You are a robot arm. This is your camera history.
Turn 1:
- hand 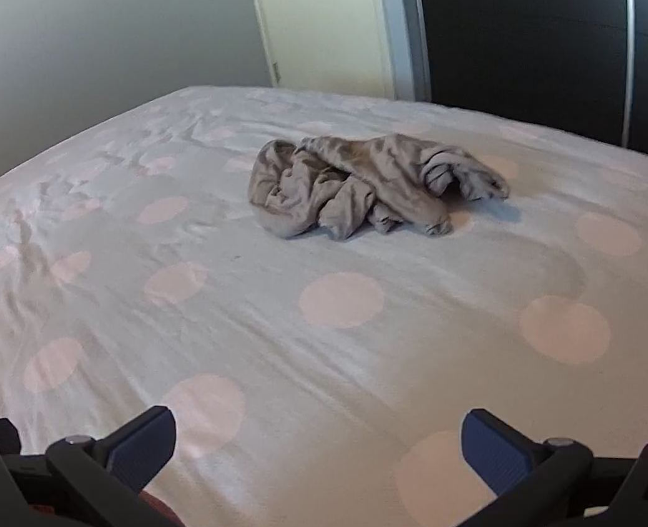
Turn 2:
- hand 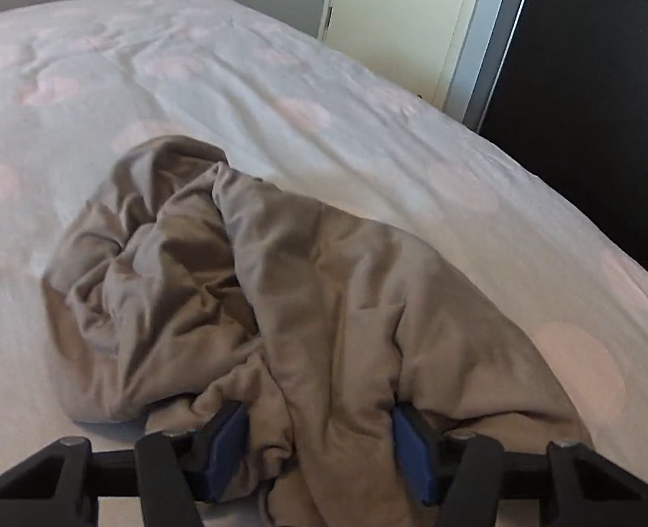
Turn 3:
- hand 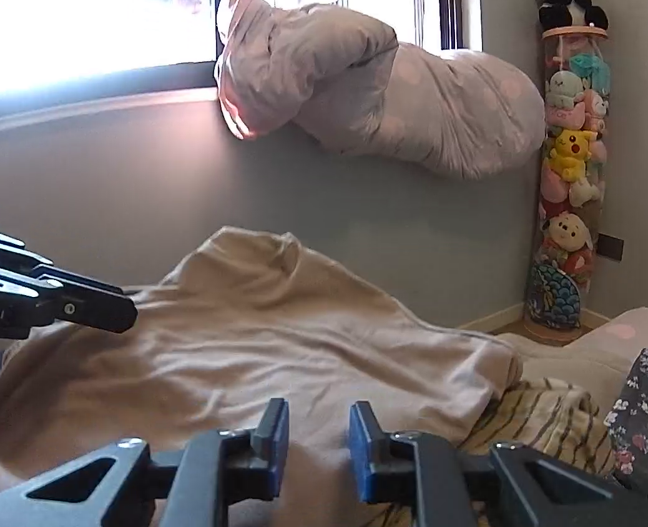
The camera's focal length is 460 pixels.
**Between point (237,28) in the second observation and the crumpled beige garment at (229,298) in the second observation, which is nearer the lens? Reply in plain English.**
The crumpled beige garment at (229,298) in the second observation, by the look of it.

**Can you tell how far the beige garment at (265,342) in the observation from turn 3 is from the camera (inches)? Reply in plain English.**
Estimated at 8.6 in.

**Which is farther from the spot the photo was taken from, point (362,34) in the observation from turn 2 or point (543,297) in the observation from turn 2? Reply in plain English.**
Point (362,34) in the observation from turn 2, it's more distant.

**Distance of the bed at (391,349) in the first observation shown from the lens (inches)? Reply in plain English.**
Looks like 13.2 in.

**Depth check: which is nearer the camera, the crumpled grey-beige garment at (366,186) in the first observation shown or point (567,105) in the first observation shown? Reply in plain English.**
The nearer one is the crumpled grey-beige garment at (366,186) in the first observation shown.

